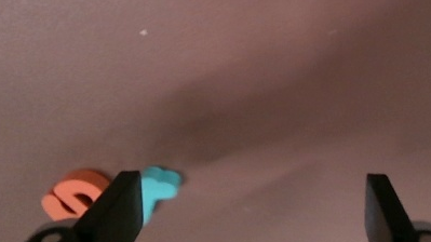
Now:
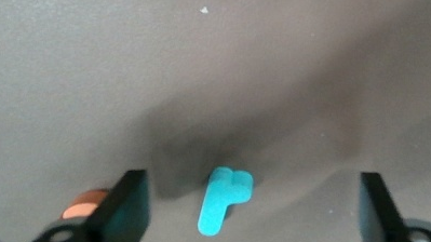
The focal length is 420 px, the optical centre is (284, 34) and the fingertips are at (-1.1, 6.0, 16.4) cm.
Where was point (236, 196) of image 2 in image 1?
[160, 193]
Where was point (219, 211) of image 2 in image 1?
[146, 204]
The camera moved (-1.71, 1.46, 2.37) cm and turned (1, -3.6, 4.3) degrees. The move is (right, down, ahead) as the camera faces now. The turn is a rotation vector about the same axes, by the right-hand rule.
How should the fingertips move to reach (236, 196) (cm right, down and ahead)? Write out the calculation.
In image 1: (160, 193)
Lens distortion: small
Without the rotation = (160, 193) rotated by (-1, 3.6, -4.3) degrees = (200, 207)
Parallax in x = 200 - 236 = -36 px
Pixels from centre = 200 - 284 = -84 px
Depth = (focal length * move right - pixels from centre * move ahead) / parallax = (420 * (-1.71) - (-84) * 2.37) / (-36) = (-718.2 - (-199.08)) / (-36) = -519.12 / (-36) = 14.4 cm
Right of the camera = (x - centre x) * depth / focal length = (236 - 284) * 14.4 / 420 = -1.6 cm
Down from the camera = (y - centre y) * depth / focal length = (196 - 34) * 14.4 / 420 = 5.6 cm
From the fingertips = (right, down, depth) - fingertips = (-1.6, 5.6, 14.4) - (-1.1, 6.0, 16.4) = (-0.5, -0.4, -2.0) cm
Would closing now pinch that exact spot? yes
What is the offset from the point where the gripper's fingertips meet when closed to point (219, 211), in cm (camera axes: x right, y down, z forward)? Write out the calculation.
In image 1: (146, 204)
Lens distortion: small
Without the rotation = (146, 204) rotated by (-1, 3.6, -4.3) degrees = (187, 218)
Parallax in x = 187 - 219 = -32 px
Pixels from centre = 187 - 284 = -97 px
Depth = (focal length * move right - pixels from centre * move ahead) / parallax = (420 * (-1.71) - (-97) * 2.37) / (-32) = (-718.2 - (-229.89)) / (-32) = -488.31 / (-32) = 15.3 cm
Right of the camera = (x - centre x) * depth / focal length = (219 - 284) * 15.3 / 420 = -2.4 cm
Down from the camera = (y - centre y) * depth / focal length = (211 - 34) * 15.3 / 420 = 6.4 cm
From the fingertips = (right, down, depth) - fingertips = (-2.4, 6.4, 15.3) - (-1.1, 6.0, 16.4) = (-1.3, 0.4, -1.1) cm
Would closing now pinch that exact spot? yes
